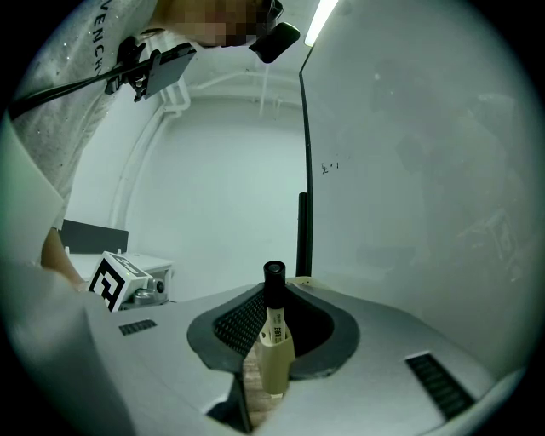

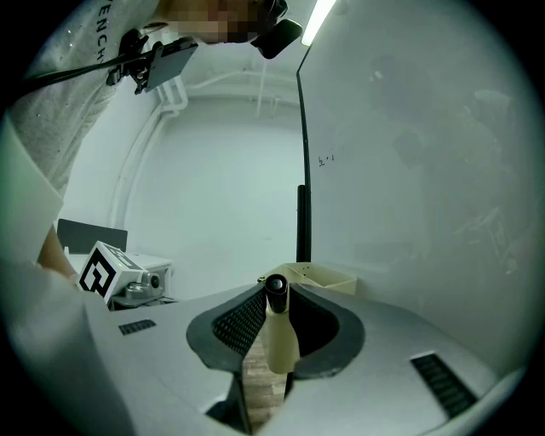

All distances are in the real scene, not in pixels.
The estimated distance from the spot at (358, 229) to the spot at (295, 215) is 156 cm.
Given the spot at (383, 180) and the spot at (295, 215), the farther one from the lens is the spot at (295, 215).
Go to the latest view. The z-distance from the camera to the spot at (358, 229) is 14 cm.
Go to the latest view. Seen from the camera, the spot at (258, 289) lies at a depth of 9 cm.
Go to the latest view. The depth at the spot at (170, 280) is 124 cm.
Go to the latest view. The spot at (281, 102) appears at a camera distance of 186 cm.
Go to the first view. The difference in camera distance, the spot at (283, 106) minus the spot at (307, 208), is 169 cm.
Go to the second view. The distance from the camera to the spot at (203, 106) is 168 cm.
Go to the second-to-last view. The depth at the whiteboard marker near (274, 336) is 11 cm.
